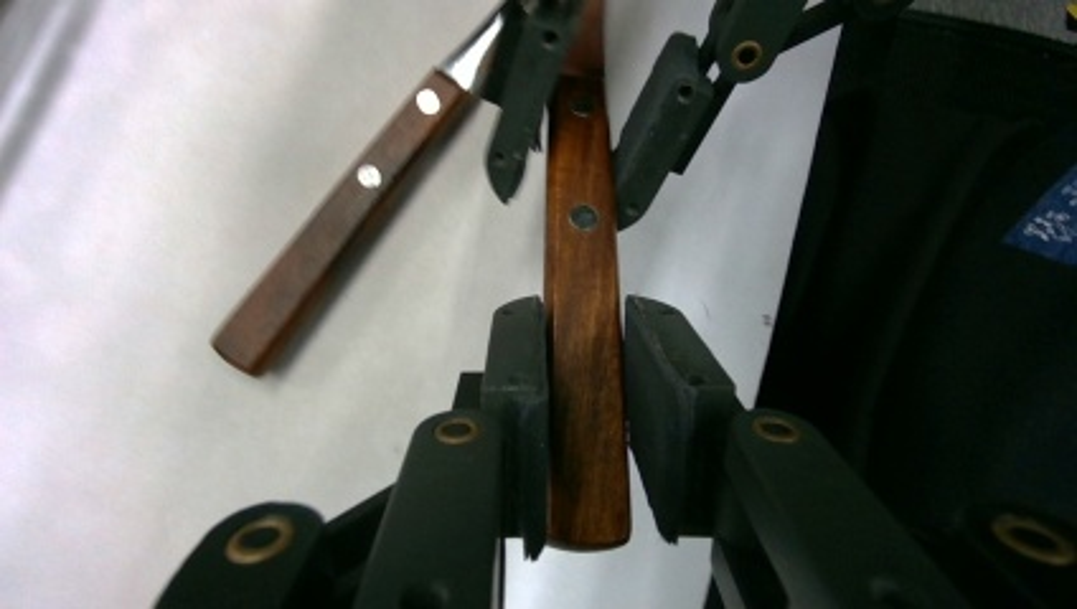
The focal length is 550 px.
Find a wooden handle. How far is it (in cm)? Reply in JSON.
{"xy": [252, 336], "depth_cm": 14.1}
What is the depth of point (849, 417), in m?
0.195
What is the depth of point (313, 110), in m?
0.161
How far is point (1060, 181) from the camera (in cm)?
19.4
